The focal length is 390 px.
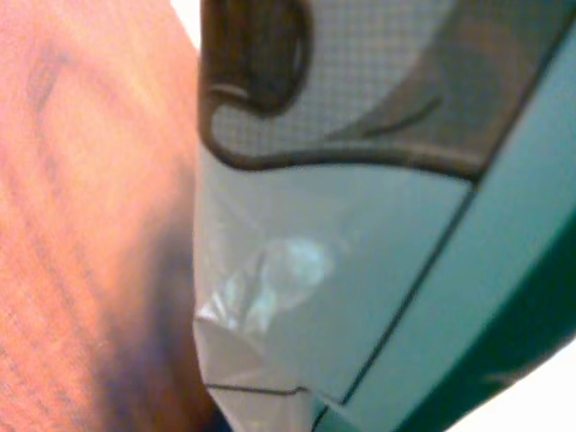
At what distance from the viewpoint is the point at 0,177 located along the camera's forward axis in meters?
0.180

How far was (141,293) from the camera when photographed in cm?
20.9

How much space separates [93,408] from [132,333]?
0.117ft

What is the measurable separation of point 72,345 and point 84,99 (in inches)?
4.91

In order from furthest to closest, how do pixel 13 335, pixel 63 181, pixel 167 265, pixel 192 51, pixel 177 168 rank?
pixel 192 51 → pixel 177 168 → pixel 167 265 → pixel 63 181 → pixel 13 335

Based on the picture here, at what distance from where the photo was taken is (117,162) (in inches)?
8.61

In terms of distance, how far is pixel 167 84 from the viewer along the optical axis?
25.4 cm

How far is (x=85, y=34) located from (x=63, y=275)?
0.133 metres

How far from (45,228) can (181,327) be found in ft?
0.274

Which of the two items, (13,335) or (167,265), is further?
(167,265)

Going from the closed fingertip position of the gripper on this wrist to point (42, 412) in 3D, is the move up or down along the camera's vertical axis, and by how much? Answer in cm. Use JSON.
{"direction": "down", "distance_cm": 4.7}

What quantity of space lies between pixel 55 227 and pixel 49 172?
27 millimetres

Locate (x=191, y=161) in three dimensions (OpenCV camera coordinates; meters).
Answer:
(-0.061, -0.035, 0.253)

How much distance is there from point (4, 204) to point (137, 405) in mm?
110

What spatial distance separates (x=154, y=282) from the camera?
0.216m

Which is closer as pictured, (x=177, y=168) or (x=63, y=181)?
(x=63, y=181)

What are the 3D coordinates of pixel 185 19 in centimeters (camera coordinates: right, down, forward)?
(-7.2, -13.9, 28.0)

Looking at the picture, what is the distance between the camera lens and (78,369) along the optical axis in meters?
0.182

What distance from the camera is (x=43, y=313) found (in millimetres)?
178

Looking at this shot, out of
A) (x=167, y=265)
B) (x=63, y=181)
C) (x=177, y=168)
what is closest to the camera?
(x=63, y=181)

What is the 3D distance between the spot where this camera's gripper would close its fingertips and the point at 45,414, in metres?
0.140

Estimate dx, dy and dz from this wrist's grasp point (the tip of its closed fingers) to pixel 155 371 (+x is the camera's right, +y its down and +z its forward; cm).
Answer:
(-7.5, 4.5, 11.0)

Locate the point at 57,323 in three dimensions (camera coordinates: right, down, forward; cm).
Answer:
(-10.2, 4.8, 18.1)

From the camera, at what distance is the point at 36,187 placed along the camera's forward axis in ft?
0.620

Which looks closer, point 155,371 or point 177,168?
point 155,371

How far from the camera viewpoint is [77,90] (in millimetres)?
213
